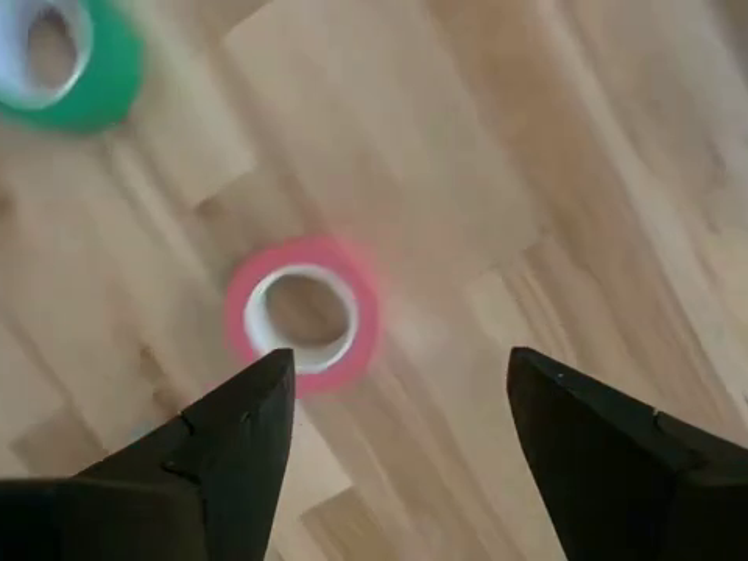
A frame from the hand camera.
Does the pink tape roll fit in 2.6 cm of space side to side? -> No
